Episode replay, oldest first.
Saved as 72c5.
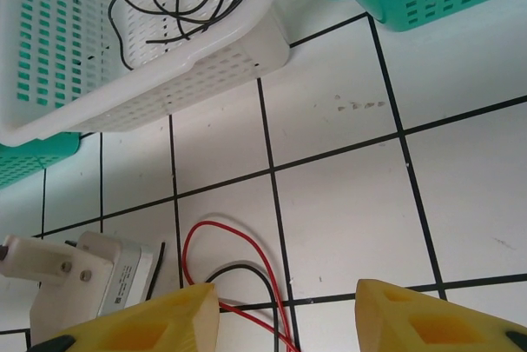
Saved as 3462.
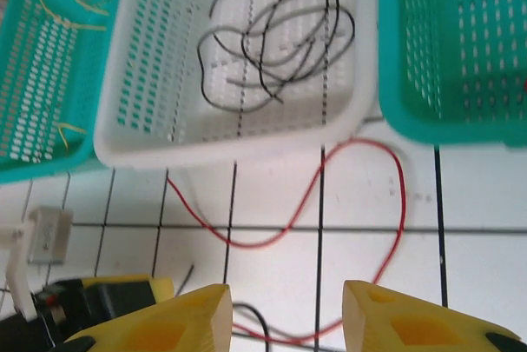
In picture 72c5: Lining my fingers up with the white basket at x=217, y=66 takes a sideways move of 4.4 centimeters to the left.
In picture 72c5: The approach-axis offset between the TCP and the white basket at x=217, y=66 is 17.6 centimeters.
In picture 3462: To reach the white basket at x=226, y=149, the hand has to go left.
